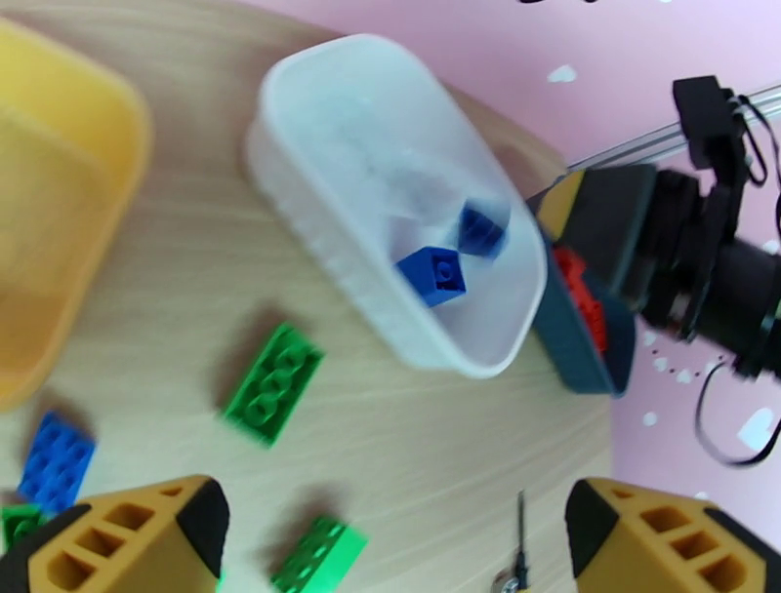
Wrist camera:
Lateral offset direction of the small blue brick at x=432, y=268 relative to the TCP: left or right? Right
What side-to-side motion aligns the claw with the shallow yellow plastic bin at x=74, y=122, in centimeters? Left: 17.4 centimeters
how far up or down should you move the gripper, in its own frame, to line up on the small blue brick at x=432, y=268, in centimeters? Down: 2.0 centimeters
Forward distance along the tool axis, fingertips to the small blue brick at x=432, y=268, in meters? 0.197 meters
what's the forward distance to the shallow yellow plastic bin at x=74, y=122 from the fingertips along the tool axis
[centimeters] 12.0 centimeters
